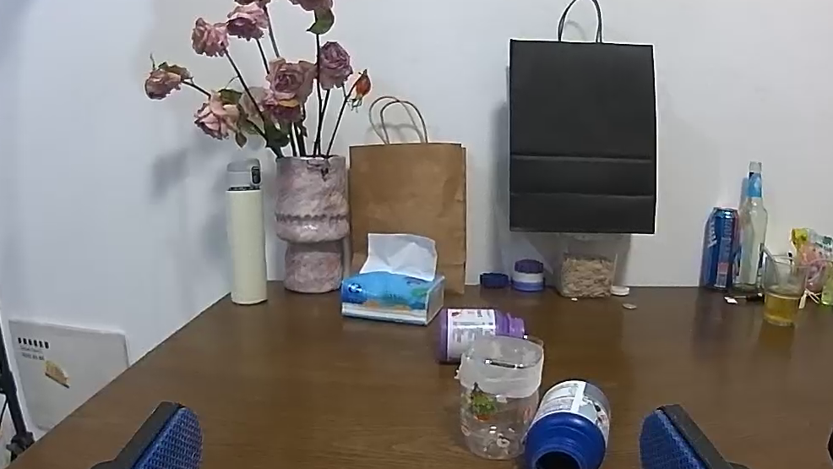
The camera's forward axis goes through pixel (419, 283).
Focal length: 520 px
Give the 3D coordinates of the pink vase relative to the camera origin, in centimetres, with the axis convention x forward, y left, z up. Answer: [85.3, 17.7, 11.8]
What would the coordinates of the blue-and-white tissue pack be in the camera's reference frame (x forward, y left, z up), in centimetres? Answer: [75.4, 3.1, -4.2]
